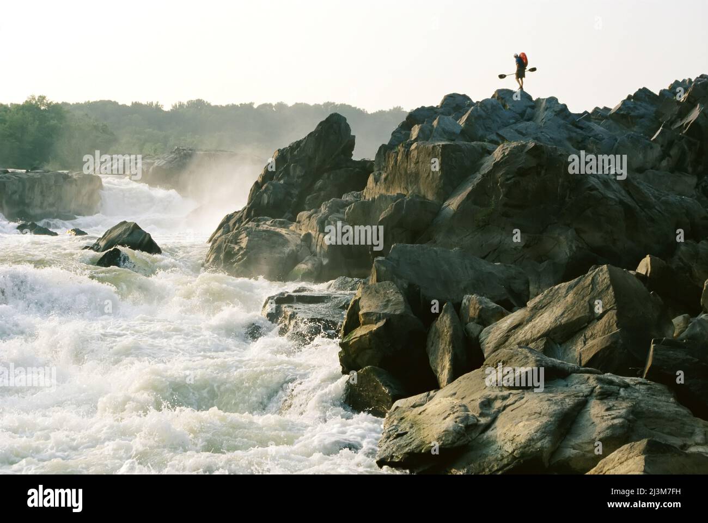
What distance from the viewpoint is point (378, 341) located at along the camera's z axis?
15.3m

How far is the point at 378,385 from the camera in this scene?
14695 mm

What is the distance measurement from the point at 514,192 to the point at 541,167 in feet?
3.77

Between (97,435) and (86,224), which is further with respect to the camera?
(86,224)

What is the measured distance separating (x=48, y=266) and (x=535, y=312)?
19.5 meters

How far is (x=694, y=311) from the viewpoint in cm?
1705

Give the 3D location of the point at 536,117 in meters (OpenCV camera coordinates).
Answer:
(9.64, -7.62, 40.38)

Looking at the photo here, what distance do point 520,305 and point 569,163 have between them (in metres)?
8.56

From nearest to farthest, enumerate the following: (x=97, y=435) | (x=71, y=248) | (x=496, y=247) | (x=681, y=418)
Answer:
(x=681, y=418) < (x=97, y=435) < (x=496, y=247) < (x=71, y=248)

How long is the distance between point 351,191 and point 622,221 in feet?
53.5

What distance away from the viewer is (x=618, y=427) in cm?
1025

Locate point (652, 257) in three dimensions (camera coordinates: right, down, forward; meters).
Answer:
(6.57, -0.08, 16.81)

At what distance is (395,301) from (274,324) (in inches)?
225

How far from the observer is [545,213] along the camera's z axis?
80.3 ft

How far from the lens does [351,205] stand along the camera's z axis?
92.2 ft

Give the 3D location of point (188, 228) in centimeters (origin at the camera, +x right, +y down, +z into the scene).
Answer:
(-1154, -229, 5309)

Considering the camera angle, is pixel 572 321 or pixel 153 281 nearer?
pixel 572 321

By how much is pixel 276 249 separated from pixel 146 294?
6412mm

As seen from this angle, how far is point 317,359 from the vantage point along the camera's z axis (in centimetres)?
1762

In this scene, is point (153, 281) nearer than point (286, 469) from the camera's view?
No

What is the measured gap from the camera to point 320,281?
27.8 meters

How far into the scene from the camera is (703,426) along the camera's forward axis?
10.5 m
